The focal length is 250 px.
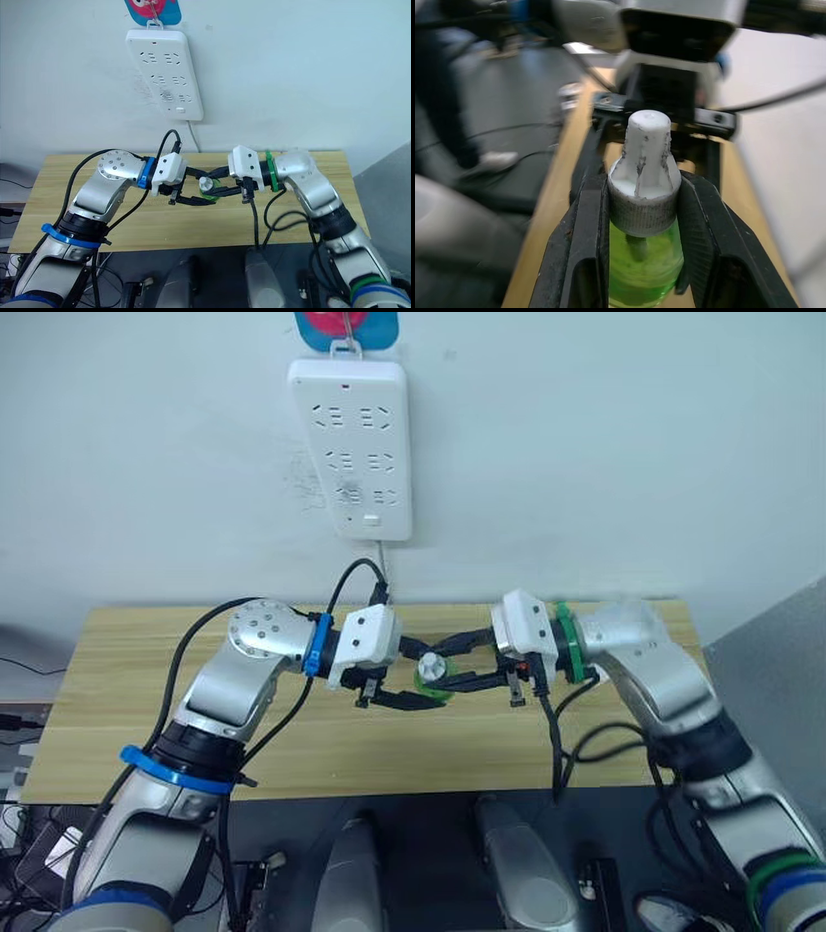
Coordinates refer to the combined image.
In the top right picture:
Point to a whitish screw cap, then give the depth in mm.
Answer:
(645,167), 82 mm

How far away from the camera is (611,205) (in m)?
0.09

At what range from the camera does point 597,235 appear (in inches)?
2.49

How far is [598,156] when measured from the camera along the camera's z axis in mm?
133

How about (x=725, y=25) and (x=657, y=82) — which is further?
(x=657, y=82)

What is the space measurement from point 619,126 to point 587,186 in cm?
6.4

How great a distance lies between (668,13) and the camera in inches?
3.70

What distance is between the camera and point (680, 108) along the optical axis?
0.435 ft

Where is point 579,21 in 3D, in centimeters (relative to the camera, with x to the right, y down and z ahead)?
(-3.8, -12.5, 23.4)

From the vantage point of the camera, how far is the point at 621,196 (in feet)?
0.27

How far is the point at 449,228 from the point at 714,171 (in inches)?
13.56

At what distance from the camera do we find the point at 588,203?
0.07 m

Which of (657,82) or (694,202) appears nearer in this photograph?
(694,202)

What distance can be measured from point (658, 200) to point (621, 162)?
18mm

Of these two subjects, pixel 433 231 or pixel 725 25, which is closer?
pixel 725 25

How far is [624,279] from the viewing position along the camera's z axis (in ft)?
0.36

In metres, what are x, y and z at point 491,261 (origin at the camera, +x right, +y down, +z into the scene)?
(-0.194, 0.164, 0.374)

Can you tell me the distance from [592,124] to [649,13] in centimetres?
6.5
